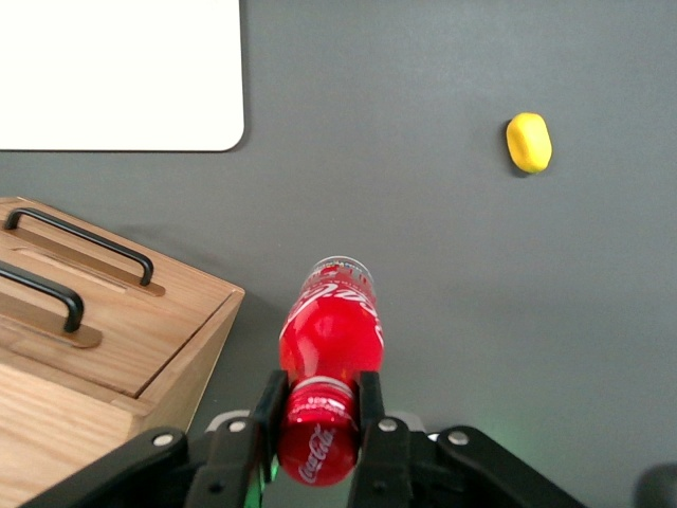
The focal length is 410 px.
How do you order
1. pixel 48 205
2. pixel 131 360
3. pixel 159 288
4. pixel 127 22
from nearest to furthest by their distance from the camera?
pixel 131 360
pixel 159 288
pixel 127 22
pixel 48 205

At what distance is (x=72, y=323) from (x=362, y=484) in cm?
33.4

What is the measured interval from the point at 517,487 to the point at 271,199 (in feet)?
1.757

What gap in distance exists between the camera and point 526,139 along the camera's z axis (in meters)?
0.539

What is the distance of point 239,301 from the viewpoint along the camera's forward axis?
565mm

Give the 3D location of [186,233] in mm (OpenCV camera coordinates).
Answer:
(-228, -31, 590)

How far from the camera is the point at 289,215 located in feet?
1.937

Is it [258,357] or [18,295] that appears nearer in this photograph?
[18,295]

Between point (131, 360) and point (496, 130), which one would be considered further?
point (496, 130)

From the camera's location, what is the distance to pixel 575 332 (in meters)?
0.648

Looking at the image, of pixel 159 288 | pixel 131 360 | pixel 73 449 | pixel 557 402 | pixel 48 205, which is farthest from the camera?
pixel 557 402

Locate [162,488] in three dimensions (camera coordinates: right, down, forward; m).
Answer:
(-0.044, 0.056, 0.097)

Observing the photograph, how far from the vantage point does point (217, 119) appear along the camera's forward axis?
555 millimetres

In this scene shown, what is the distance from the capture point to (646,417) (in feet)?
2.254

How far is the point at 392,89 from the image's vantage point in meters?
0.559

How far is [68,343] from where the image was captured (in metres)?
0.317

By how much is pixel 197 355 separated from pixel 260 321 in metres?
0.225

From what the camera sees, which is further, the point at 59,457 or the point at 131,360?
the point at 131,360

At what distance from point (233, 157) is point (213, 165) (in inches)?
1.22

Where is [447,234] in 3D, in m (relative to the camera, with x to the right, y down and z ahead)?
(0.155, -0.030, 0.605)

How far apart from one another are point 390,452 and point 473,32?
0.594 meters

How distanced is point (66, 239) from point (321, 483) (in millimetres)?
491

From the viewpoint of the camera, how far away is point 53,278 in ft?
1.312
